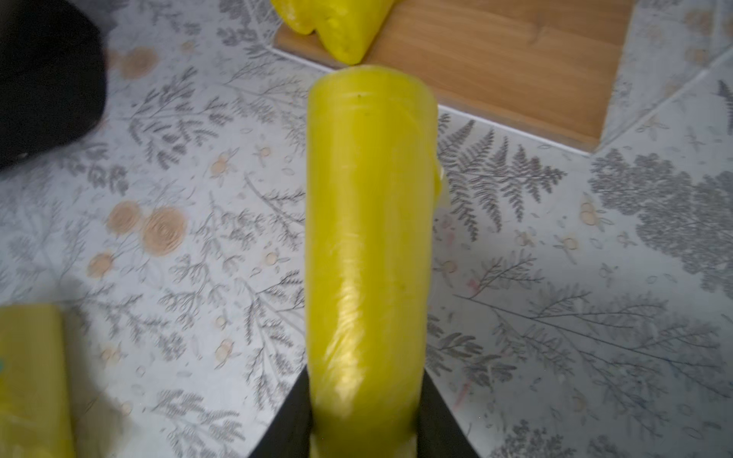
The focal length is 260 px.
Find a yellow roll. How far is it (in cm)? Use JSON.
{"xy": [369, 237], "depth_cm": 7.0}
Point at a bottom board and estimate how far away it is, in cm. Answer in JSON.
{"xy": [495, 52], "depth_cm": 21.6}
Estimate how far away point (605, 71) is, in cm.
20.2
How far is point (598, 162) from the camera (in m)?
0.198
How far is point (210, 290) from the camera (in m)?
0.195
